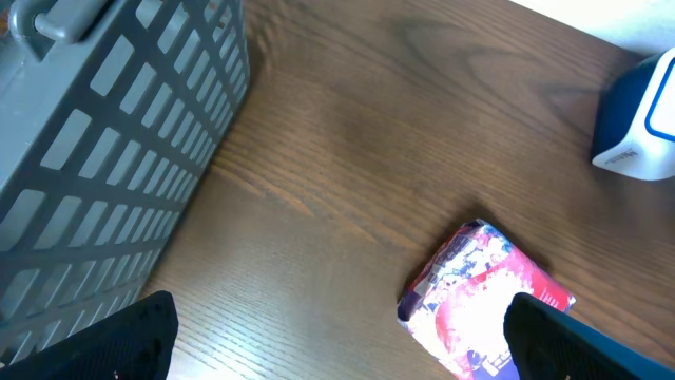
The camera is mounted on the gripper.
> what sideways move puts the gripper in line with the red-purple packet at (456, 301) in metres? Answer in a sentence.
For the fingers to line up with the red-purple packet, the hand should shift 0.111 m right.
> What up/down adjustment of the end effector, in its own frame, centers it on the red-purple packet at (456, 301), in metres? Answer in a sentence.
For the arm to point straight at the red-purple packet at (456, 301), its up/down shift in the gripper frame is 0.164 m down.
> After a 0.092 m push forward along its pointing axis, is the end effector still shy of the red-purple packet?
yes
